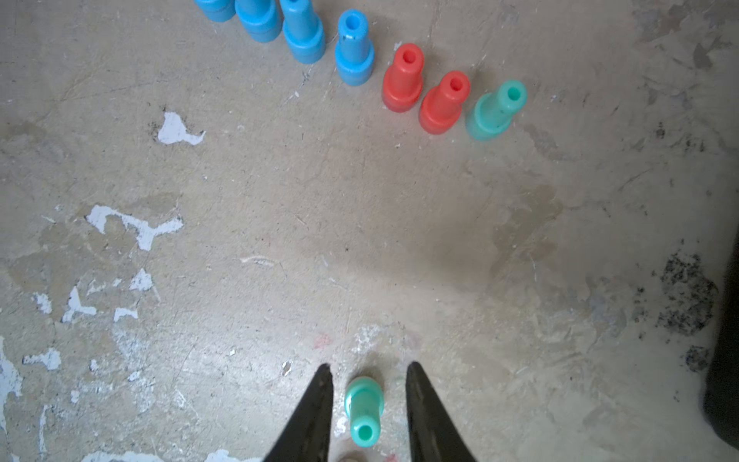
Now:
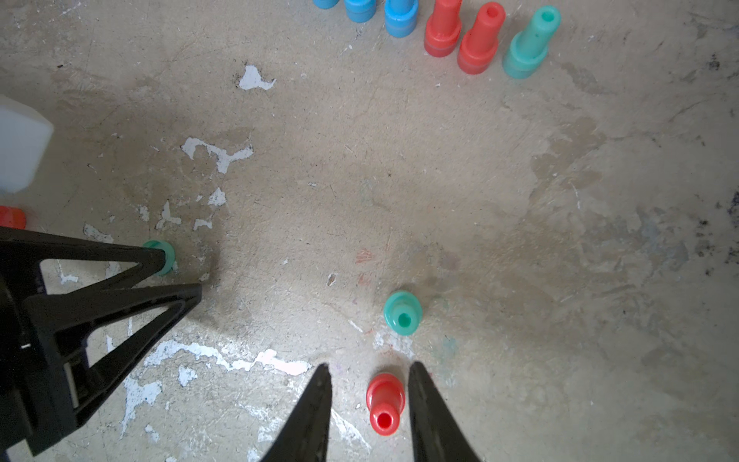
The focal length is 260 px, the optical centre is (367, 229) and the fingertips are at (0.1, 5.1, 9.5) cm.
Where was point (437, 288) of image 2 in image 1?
[399, 370]
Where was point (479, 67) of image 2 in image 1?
[442, 130]
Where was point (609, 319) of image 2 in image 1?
[557, 386]
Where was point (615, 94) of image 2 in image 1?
[573, 161]
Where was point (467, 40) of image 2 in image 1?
[429, 102]
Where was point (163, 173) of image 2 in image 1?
[64, 252]
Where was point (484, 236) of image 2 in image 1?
[445, 312]
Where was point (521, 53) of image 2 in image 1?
[485, 121]
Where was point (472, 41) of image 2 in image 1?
[434, 105]
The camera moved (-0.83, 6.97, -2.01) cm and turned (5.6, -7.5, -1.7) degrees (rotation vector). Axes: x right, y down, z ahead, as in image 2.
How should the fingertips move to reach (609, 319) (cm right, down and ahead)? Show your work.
In image 1: (557, 386)
Lens distortion: small
Without the rotation = (557, 386) rotated by (-5.6, 7.5, 1.7) degrees = (627, 453)
Disparity in y = 453 - 319 = 134 px
Pixels from centre = 453 - 229 = 224 px
Depth = (focal length * move down - pixels from centre * move ahead) / disparity = (260 * 6.97 - 224 * (-2.01)) / 134 = (1812.2 - (-450.24)) / 134 = 2262.44 / 134 = 16.9 cm
Right of the camera ~ 15.7 cm
Down from the camera ~ 5.4 cm
Offset = (right, down, depth) - fingertips = (15.7, 5.4, 16.9) - (0.1, 5.1, 9.5) = (15.6, 0.3, 7.4) cm
Is that point where the fingertips would close? no
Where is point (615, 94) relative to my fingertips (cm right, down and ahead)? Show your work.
In image 1: (573, 161)
Lens distortion: small
Without the rotation = (573, 161) rotated by (-5.6, 7.5, 1.7) degrees = (632, 188)
Disparity in y = 188 - 94 = 94 px
Pixels from centre = 188 - 229 = -41 px
Depth = (focal length * move down - pixels from centre * move ahead) / disparity = (260 * 6.97 - (-41) * (-2.01)) / 94 = (1812.2 - 82.41) / 94 = 1729.79 / 94 = 18.4 cm
Right of the camera ~ 17.6 cm
Down from the camera ~ -8.9 cm
Offset = (right, down, depth) - fingertips = (17.6, -8.9, 18.4) - (0.1, 5.1, 9.5) = (17.5, -14.0, 8.9) cm
Is that point where the fingertips would close? no
